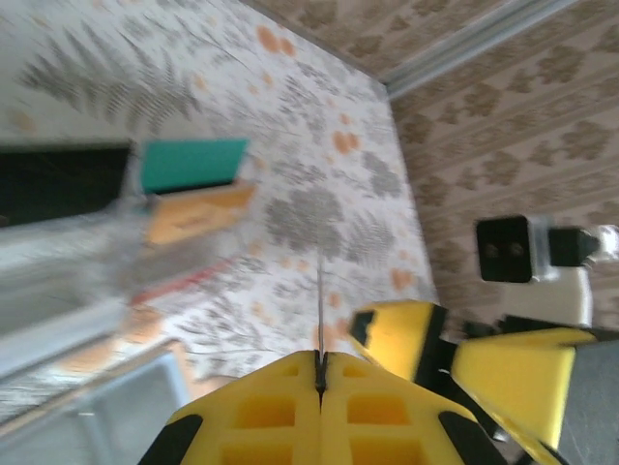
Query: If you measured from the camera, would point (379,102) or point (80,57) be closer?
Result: point (80,57)
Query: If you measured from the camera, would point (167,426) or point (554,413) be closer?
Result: point (167,426)
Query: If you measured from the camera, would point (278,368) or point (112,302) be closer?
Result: point (278,368)
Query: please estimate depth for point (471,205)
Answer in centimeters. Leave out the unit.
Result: 73.7
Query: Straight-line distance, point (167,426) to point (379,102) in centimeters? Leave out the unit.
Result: 76.2
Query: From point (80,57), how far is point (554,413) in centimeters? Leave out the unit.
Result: 39.0
